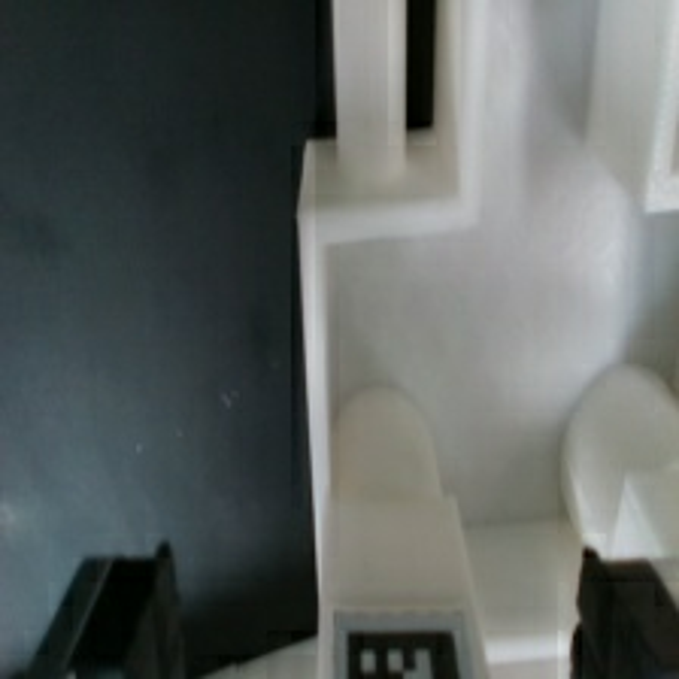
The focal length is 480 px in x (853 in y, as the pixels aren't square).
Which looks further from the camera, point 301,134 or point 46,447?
point 46,447

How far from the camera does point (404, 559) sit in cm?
10.2

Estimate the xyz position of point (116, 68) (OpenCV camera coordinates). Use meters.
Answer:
(-0.055, -0.036, 0.116)

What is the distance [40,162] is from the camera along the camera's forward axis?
121 mm

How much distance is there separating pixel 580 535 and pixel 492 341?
0.142 feet

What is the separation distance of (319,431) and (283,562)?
0.058 meters

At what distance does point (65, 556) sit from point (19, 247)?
5.9 centimetres

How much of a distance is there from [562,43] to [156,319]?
11.2 cm

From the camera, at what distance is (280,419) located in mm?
142

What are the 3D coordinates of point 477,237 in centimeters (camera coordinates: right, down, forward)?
(3.5, -1.4, 12.6)

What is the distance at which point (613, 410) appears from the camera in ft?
0.427

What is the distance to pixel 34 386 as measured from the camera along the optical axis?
0.137 m

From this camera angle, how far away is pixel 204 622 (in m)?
0.162

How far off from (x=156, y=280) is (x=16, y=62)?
43mm

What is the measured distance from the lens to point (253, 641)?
0.540 feet

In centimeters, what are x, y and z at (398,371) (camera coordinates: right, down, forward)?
(1.5, 0.6, 13.6)

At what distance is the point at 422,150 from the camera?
0.364 ft

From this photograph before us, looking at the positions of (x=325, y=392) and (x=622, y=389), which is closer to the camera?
(x=325, y=392)

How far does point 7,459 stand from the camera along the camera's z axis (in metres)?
0.144

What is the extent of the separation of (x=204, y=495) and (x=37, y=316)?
0.176ft

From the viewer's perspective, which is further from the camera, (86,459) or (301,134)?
(86,459)
